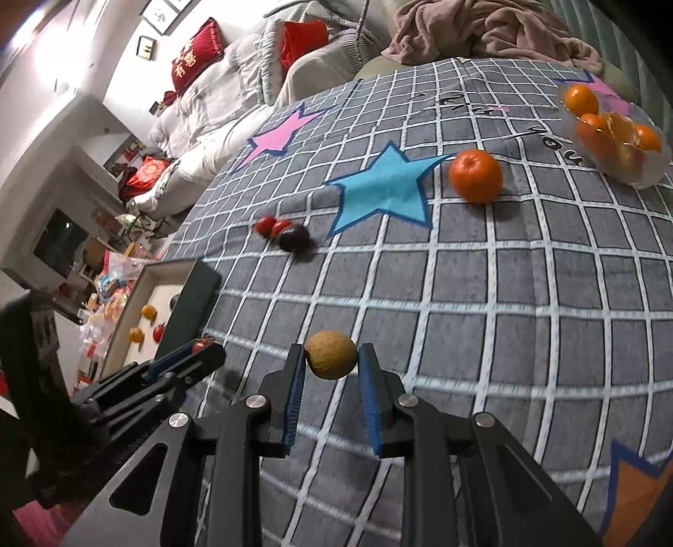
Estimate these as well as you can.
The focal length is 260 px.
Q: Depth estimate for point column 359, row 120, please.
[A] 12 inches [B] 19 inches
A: A
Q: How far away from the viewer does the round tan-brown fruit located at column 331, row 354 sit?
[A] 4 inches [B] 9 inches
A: A
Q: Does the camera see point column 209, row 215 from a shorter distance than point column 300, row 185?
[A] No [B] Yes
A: A
